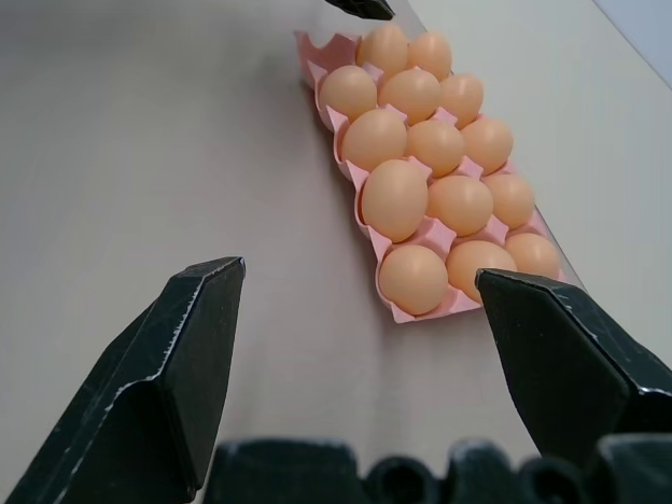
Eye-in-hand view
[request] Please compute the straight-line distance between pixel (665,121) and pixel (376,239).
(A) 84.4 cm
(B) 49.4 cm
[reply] B
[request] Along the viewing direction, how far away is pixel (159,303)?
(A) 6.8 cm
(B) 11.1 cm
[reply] A
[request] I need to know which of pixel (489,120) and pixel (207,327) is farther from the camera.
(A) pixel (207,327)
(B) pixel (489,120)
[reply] B
